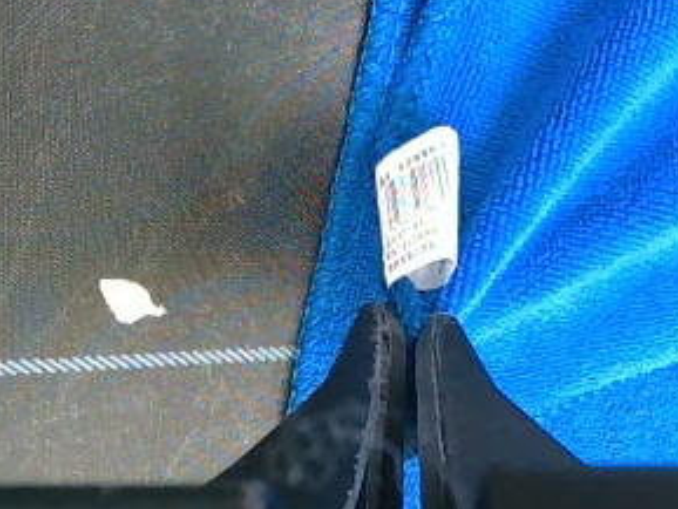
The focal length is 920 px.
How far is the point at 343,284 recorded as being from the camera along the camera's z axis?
0.568 ft

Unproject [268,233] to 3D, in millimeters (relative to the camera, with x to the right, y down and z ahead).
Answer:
(-12, -4, 167)

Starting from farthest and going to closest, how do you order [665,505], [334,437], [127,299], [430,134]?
[127,299]
[430,134]
[334,437]
[665,505]

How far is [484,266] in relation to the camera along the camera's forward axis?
0.162 metres

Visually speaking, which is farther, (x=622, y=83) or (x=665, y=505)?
(x=622, y=83)

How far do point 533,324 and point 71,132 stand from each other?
92mm

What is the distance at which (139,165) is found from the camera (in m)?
0.155

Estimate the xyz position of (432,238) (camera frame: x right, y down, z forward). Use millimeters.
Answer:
(15, -3, 142)

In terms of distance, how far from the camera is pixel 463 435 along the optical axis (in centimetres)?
9.2

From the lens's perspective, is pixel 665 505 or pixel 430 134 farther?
pixel 430 134

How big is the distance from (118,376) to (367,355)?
2.57 inches

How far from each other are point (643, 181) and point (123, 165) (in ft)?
0.308

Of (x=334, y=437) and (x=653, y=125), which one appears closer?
(x=334, y=437)

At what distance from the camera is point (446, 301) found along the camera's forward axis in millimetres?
151

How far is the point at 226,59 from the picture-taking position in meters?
0.152

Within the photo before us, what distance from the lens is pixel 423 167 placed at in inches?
5.64

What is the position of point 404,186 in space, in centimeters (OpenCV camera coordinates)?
(1.0, -1.1, 14.4)

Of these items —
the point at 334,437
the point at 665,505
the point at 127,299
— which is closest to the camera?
the point at 665,505

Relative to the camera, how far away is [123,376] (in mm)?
170

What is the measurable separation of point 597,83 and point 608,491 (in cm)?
13.4

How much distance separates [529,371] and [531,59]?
0.063 m

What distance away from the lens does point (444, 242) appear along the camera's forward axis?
0.142 m

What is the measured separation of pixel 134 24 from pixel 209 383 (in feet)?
0.221
